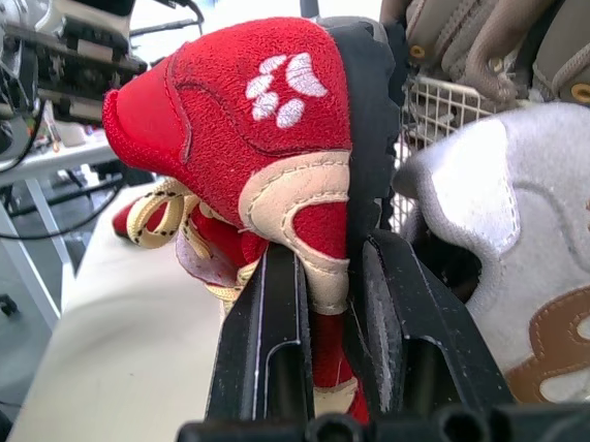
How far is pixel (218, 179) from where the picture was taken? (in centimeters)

approx. 8.0 cm

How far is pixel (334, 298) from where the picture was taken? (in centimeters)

approx. 8.4 cm

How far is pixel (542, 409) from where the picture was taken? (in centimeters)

approx. 4.6 cm

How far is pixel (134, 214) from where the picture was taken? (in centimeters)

approx. 12.8 cm

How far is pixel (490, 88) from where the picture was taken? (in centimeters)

approx. 15.9 cm

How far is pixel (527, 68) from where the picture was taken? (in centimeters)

approx. 14.8 cm

